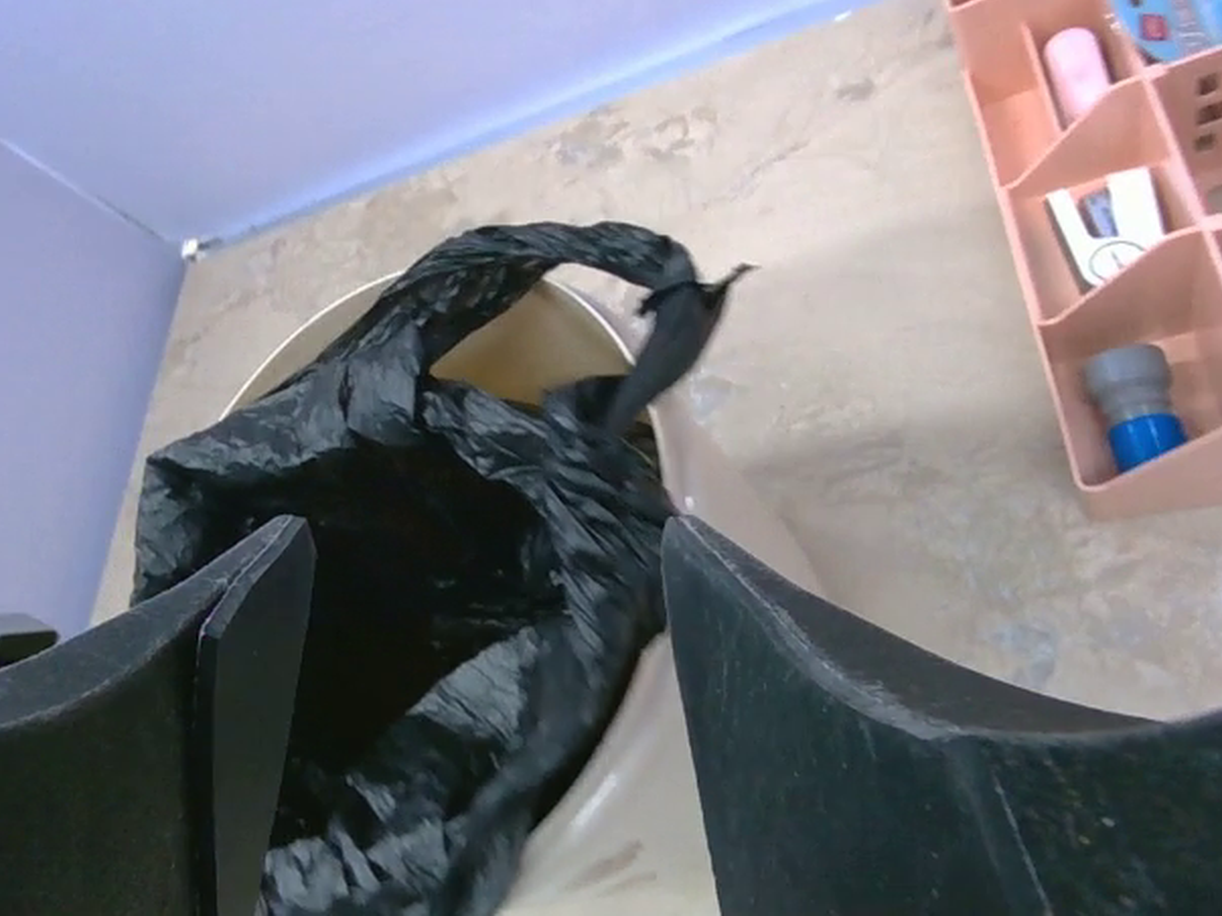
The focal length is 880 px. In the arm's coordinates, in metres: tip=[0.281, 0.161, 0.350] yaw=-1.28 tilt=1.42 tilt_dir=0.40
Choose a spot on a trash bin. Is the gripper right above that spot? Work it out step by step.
Trash bin: at (619, 844)
Spot straight below the gripper: (922, 767)
Error right in the picture: about -0.043 m
Error up in the picture: about -0.042 m
Picture right, in the arm's axes = (cos(yaw), sin(yaw)) = (cos(-1.28), sin(-1.28)) = (0.287, -0.958)
Picture up, in the arm's axes = (-sin(yaw), cos(yaw)) = (0.958, 0.287)
Move = error right * picture right + error up * picture up = -0.043 * (0.287, -0.958) + (-0.042) * (0.958, 0.287) = (-0.053, 0.029) m
Goal = tip + move = (0.281, 0.161) + (-0.053, 0.029) = (0.228, 0.190) m
Length of the move = sqrt((-0.053)^2 + 0.029^2) = 0.060 m
Lined up (within 0.02 m)? 0.060 >= 0.02, so no
